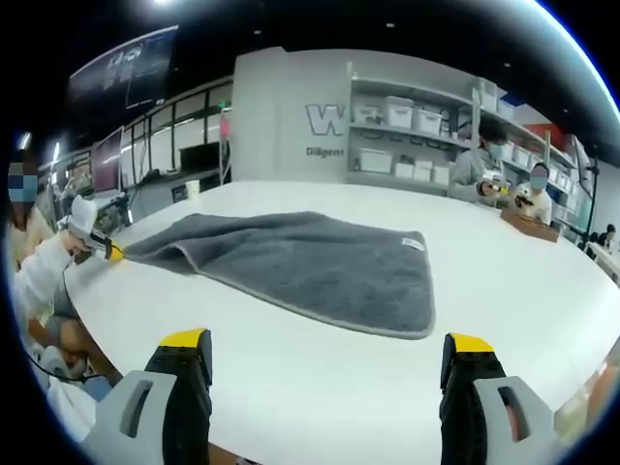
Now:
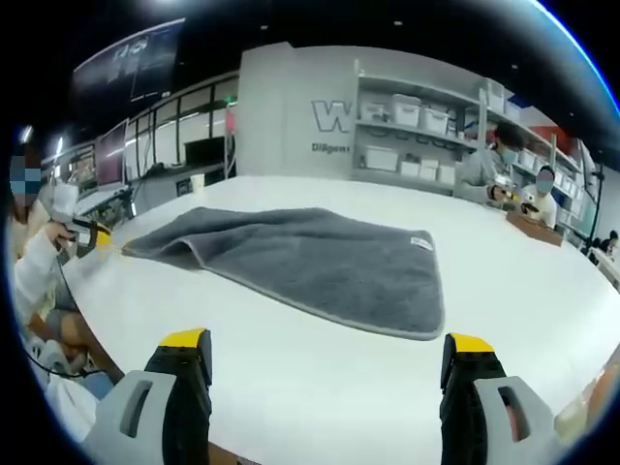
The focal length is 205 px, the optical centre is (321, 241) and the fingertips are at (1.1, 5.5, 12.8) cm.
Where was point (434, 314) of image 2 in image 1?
[424, 314]
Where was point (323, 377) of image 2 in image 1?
[313, 376]
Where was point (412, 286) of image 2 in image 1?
[402, 286]
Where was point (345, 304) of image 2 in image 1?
[334, 305]
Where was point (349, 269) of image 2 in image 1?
[341, 272]
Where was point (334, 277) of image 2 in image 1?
[326, 279]
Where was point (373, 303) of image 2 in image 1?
[363, 304]
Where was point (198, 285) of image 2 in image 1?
[192, 289]
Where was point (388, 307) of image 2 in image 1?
[379, 307]
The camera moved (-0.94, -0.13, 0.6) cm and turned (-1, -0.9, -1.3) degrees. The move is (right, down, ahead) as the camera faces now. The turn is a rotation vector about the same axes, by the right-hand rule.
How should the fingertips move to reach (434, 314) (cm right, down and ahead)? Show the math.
Same point in image 1: (424, 314)
Lens distortion: too large to triangulate
Estimated depth ≈ 23.2 cm
Right of the camera ≈ 15.1 cm
Down from the camera ≈ 9.8 cm
From the fingertips = (right, down, depth) − fingertips = (15.1, 9.8, 23.2) − (1.1, 5.5, 12.8) = (14.0, 4.3, 10.4) cm
Is that point where the fingertips would close? no
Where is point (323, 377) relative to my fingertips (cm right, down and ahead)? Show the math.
Same point in image 1: (313, 376)
Lens distortion: too large to triangulate
Estimated depth ≈ 16.6 cm
Right of the camera ≈ 0.1 cm
Down from the camera ≈ 13.1 cm
From the fingertips = (right, down, depth) − fingertips = (0.1, 13.1, 16.6) − (1.1, 5.5, 12.8) = (-1.0, 7.6, 3.8) cm
Is that point where the fingertips would close? no
